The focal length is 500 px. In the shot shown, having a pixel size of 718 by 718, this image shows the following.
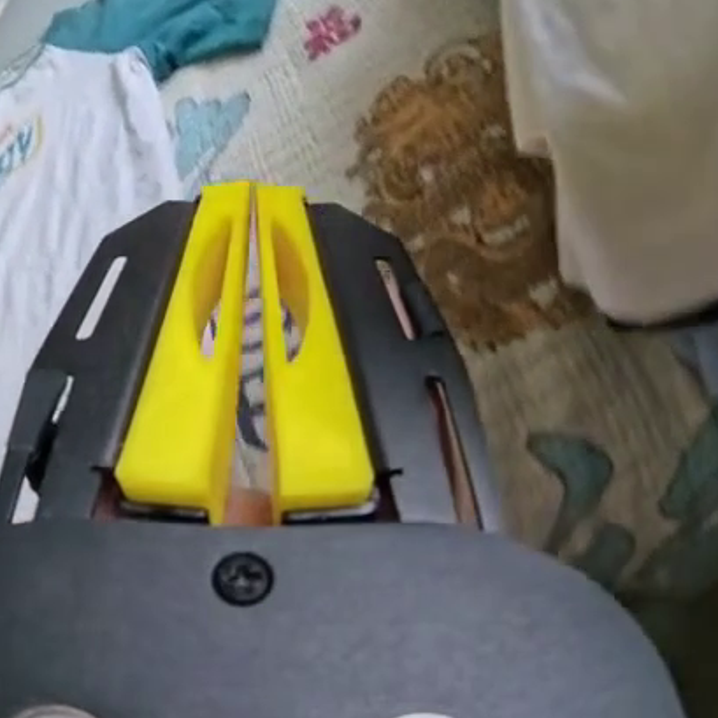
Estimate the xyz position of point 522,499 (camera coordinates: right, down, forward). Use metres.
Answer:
(0.099, 0.088, 0.302)

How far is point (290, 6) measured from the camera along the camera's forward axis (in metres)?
0.495

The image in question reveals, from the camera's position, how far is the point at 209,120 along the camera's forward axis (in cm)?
48.3

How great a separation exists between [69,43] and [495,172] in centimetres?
82.9

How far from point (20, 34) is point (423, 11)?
115.9 cm

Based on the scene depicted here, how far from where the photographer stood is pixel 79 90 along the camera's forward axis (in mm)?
586

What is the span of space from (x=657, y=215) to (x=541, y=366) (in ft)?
0.554

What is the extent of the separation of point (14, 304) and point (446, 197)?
483 mm

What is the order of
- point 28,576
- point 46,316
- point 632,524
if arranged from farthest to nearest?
point 46,316 > point 632,524 > point 28,576

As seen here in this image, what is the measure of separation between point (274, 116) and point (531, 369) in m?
0.343

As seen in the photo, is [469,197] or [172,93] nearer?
[469,197]

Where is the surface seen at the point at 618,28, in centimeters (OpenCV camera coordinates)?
(8.6, -9.0, 12.0)

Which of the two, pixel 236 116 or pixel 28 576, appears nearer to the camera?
pixel 28 576

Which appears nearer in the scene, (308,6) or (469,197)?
(469,197)

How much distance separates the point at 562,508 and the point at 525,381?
8.0cm

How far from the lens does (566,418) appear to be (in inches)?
11.72

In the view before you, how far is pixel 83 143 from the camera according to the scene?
53.1cm

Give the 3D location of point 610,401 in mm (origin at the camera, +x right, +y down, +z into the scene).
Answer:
(150, 32, 291)

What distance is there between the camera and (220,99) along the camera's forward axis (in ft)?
1.605

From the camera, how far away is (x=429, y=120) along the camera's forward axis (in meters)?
0.379

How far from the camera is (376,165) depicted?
38.9cm

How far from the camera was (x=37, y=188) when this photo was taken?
53.8 cm

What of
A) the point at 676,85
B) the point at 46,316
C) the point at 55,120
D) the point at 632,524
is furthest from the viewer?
the point at 55,120
